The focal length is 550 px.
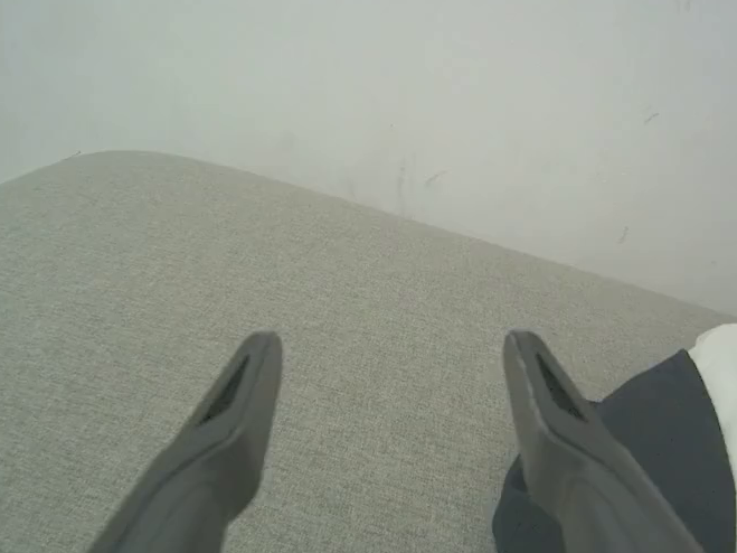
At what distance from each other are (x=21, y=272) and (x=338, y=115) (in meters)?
0.352

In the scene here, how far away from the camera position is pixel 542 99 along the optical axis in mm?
530

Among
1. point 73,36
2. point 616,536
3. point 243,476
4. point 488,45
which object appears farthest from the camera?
point 73,36

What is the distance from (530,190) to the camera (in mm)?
581

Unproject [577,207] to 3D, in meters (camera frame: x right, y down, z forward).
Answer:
(0.224, -0.073, 0.578)

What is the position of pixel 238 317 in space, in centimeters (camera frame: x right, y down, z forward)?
(-7.2, 2.3, 31.6)

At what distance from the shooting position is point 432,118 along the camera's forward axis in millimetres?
566

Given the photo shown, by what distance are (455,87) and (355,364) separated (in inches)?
13.95

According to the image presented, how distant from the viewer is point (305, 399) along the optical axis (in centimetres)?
27.0

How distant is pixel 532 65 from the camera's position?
51.6 centimetres

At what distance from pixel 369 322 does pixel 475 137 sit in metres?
0.310

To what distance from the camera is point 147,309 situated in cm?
31.1

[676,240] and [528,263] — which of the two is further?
[676,240]

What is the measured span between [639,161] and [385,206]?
0.274 m

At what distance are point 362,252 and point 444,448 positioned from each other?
18.9cm

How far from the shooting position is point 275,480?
232 millimetres

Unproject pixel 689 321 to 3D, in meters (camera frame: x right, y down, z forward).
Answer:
(0.237, 0.034, 0.390)

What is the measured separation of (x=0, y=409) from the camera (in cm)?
24.3

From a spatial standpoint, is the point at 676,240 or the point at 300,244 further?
the point at 676,240

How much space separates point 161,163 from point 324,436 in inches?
14.25

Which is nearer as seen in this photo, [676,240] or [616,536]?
[616,536]

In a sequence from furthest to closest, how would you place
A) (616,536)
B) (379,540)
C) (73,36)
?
(73,36), (379,540), (616,536)

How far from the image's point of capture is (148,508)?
0.068 meters
